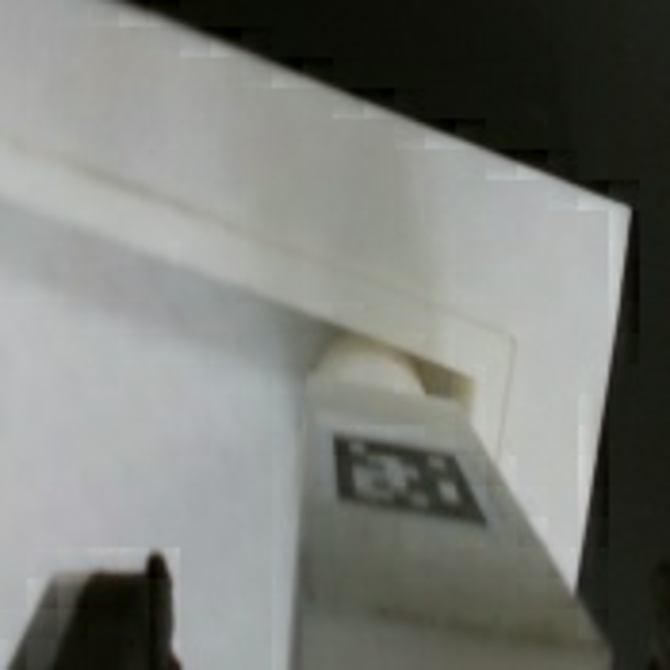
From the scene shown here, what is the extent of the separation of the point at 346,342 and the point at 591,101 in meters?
0.071

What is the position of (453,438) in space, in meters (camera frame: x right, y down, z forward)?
(0.020, 0.010, 0.103)

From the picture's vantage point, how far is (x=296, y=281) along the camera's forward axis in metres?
0.125

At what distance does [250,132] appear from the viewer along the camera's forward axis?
122 millimetres

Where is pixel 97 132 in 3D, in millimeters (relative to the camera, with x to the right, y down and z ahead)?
(-47, -23, 124)

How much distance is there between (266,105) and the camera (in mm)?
121

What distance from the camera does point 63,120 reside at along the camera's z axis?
0.407ft

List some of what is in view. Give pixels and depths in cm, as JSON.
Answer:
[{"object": "leg", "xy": [415, 507], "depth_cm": 7.8}, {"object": "round corner socket", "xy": [380, 357], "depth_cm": 13.0}]

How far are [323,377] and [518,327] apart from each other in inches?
1.71

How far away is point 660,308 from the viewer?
0.500ft

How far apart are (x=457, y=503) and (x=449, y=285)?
0.153ft

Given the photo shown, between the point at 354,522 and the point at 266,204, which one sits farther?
the point at 266,204

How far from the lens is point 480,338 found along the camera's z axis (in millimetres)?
125

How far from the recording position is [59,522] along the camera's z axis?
16.0 centimetres

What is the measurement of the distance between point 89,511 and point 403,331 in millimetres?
88

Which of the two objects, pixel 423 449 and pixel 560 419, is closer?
pixel 423 449

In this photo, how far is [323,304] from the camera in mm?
125
